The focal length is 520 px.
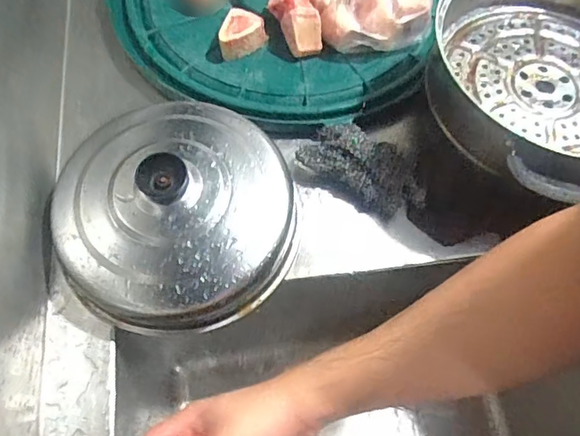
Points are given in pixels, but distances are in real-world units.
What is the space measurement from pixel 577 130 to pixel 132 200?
415 mm

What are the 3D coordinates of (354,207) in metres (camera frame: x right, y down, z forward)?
(0.068, -0.011, 0.545)

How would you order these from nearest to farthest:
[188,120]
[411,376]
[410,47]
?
[411,376], [188,120], [410,47]

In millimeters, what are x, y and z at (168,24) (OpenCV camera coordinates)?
(-152, -242, 652)

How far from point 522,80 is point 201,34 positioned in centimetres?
37.4

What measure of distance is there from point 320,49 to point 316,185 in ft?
0.57

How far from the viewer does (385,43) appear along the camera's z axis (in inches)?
23.12

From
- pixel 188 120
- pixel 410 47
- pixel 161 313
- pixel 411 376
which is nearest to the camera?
pixel 411 376

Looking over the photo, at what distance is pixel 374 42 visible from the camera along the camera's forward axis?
0.59 metres

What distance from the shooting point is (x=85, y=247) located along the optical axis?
1.511 feet

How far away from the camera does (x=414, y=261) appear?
1.698ft

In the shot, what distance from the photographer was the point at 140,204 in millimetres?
461

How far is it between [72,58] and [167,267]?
0.34m

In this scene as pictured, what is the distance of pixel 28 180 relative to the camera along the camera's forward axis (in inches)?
20.39

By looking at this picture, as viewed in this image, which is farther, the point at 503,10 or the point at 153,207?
the point at 503,10

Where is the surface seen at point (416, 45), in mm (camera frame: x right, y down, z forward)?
(143, -195, 588)

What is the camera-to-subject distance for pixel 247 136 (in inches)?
20.20

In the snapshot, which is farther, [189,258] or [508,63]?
[508,63]

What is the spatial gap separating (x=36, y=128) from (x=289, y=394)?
403mm

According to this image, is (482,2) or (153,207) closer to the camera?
(153,207)

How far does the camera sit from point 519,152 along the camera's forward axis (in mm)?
411

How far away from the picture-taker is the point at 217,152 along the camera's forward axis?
0.49m

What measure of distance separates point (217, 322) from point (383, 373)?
177mm
